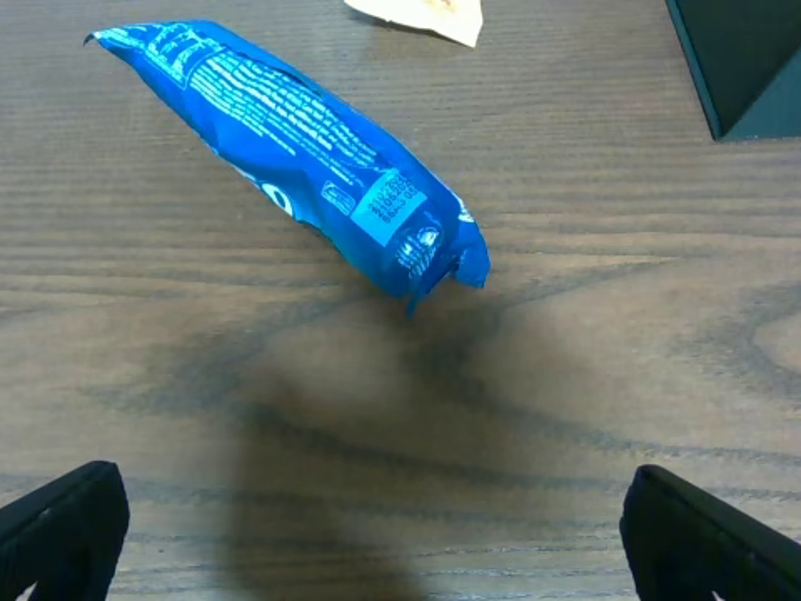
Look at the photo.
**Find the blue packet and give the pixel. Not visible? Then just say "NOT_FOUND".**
[299, 142]

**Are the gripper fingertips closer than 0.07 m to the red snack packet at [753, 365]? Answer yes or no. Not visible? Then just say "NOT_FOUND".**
NOT_FOUND

